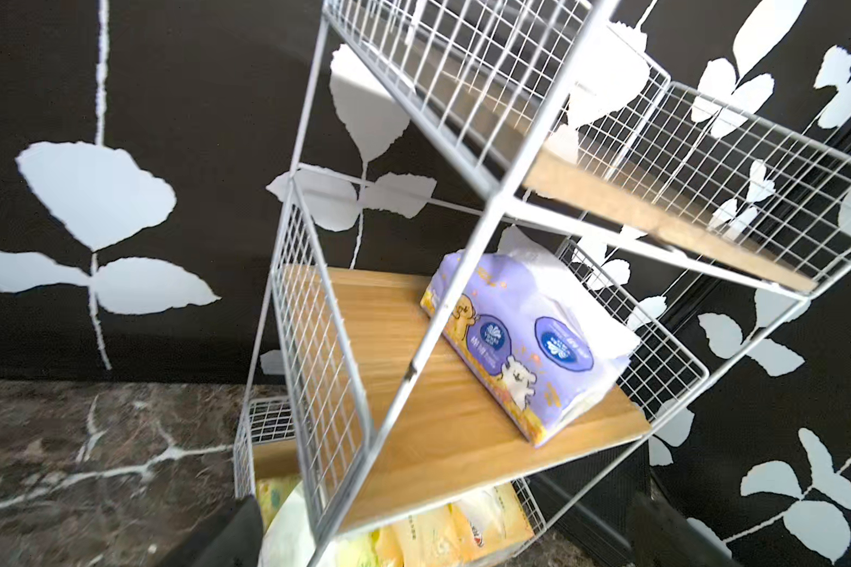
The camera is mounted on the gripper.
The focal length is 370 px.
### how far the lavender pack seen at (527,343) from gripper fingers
0.149 m.

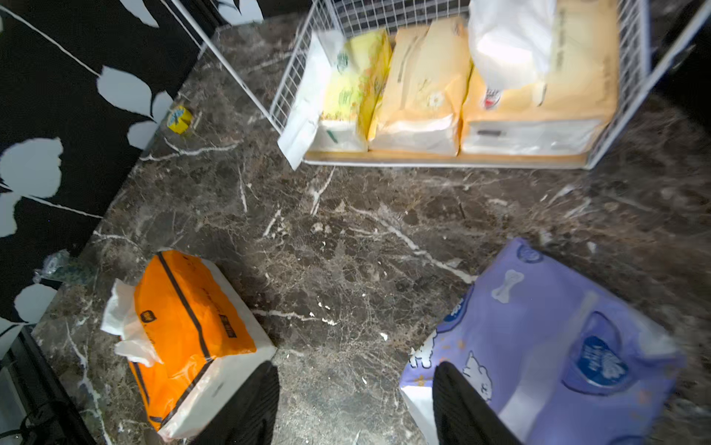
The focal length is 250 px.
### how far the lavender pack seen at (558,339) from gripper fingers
0.124 m.

